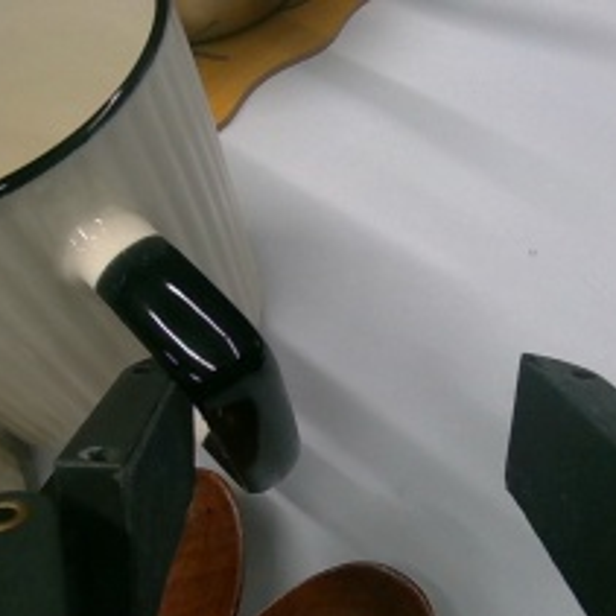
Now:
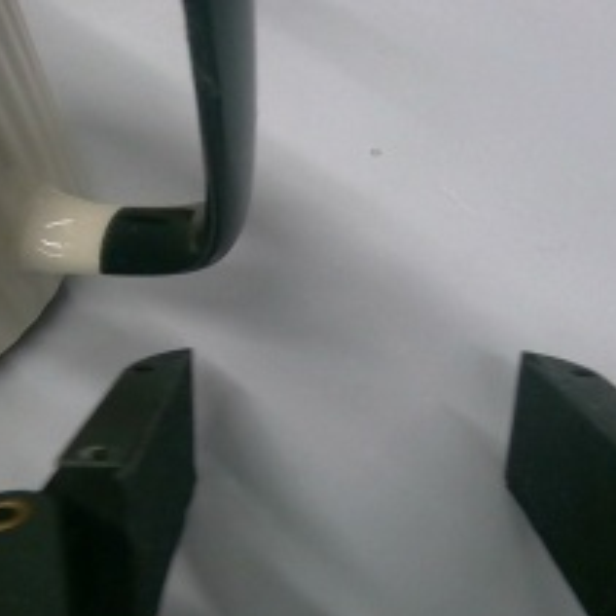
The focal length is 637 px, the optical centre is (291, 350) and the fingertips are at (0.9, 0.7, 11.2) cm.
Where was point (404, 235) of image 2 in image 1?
[559, 317]
